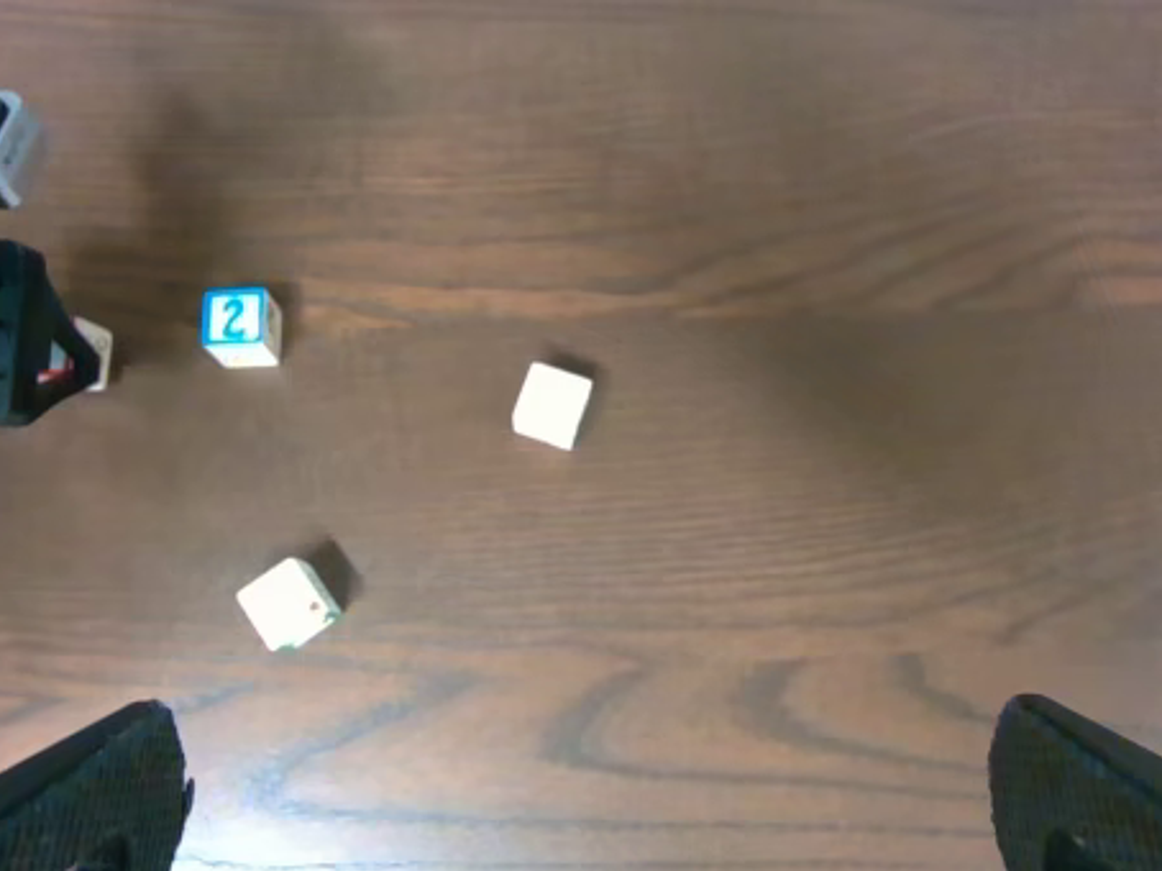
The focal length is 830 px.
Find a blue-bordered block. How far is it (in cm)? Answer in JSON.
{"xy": [241, 336], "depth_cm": 39.9}
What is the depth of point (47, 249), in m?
0.439
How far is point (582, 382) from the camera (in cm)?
40.1
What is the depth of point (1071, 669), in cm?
40.9
